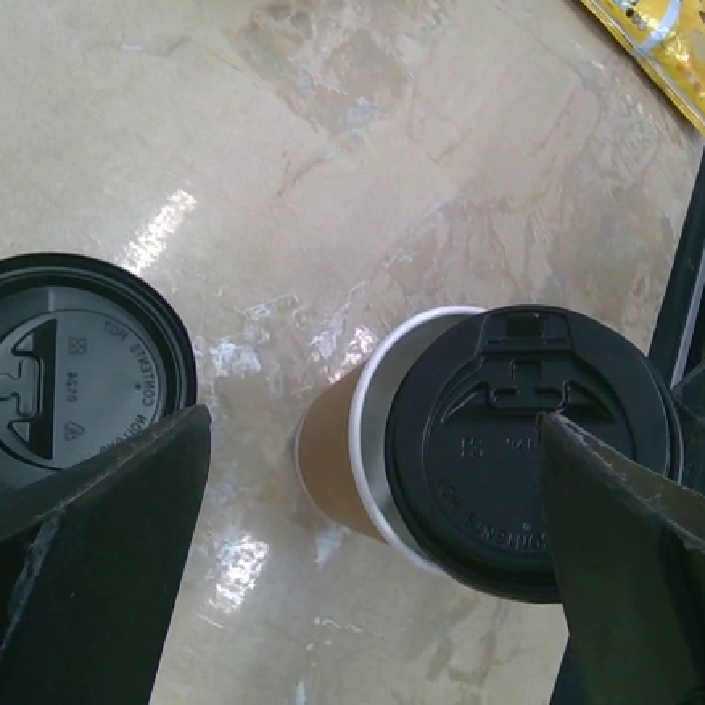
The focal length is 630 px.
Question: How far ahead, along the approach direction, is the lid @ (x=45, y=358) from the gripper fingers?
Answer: 5.9 centimeters

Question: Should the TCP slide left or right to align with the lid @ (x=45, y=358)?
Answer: left

